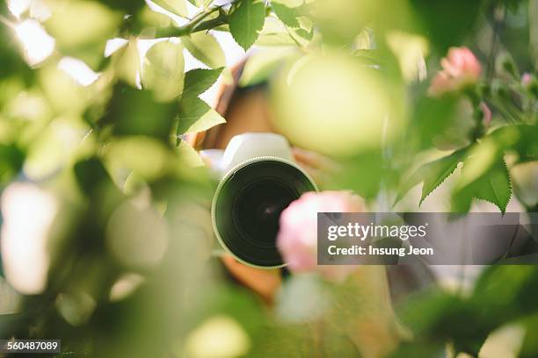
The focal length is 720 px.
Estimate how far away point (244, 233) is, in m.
0.64
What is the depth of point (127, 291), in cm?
61.1
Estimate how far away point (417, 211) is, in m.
0.59
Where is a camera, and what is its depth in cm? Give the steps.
Location: (255, 195)
Edge pixels: (248, 263), (260, 133)
Span in the image = sqrt((260 - 248)^2 + (263 - 133)^2) = 131 px
Physical span: about 11.5 cm
Distance from the camera = focal length * physical span / span in the image = 720 * 11.5 / 131 = 63.2 cm
